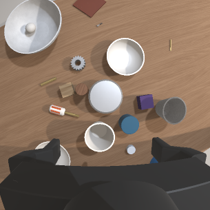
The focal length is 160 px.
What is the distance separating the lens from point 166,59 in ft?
1.407

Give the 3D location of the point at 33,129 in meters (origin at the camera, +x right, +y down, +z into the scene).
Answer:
(-0.201, 0.071, 0.420)

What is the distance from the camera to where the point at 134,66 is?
0.415m

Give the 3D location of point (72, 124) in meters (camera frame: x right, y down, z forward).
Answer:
(-0.087, 0.053, 0.425)

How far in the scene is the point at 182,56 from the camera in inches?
16.98

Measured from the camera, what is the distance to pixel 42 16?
0.390 meters

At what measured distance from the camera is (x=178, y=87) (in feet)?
1.432

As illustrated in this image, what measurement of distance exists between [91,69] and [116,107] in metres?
0.119

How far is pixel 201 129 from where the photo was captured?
450 millimetres

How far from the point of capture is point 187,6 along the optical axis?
16.62 inches

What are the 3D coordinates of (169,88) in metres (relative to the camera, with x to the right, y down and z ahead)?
(0.186, -0.045, 0.435)

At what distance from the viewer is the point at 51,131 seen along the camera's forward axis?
16.68 inches

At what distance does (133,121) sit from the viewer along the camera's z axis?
38.9 centimetres
